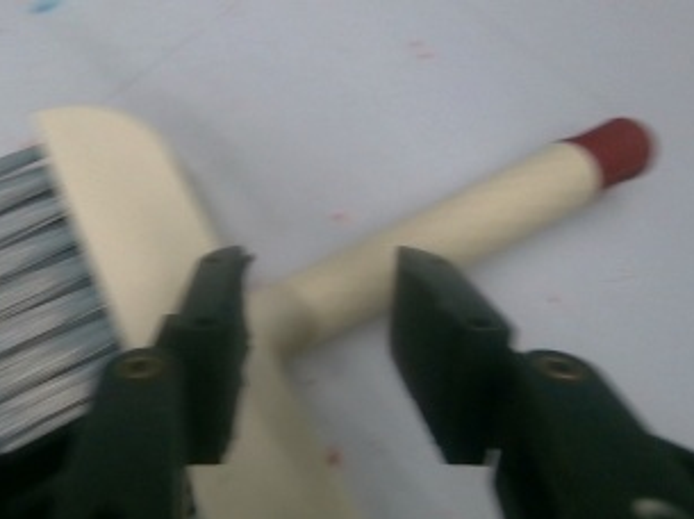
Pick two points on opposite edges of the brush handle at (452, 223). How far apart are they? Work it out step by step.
Real span ≈ 2.1 cm
Edges: (441, 200), (472, 261)
Span in the image = sqrt((472 - 441)^2 + (261 - 200)^2) = 68 px
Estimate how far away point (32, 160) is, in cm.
15.4
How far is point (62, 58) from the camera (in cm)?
16.9
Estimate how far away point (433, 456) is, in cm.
13.9
